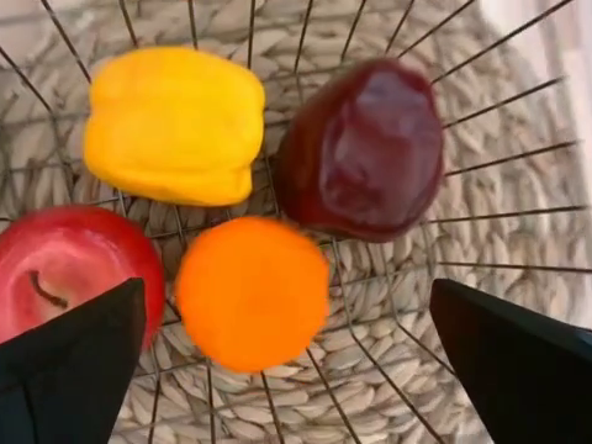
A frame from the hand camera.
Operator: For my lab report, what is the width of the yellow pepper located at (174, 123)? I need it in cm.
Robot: 7.4 cm
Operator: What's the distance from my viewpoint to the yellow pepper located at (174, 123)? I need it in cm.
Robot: 16.1 cm
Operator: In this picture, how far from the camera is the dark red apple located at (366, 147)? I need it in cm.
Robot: 16.9 cm
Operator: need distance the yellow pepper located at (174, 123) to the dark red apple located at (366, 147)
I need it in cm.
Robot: 8.1 cm
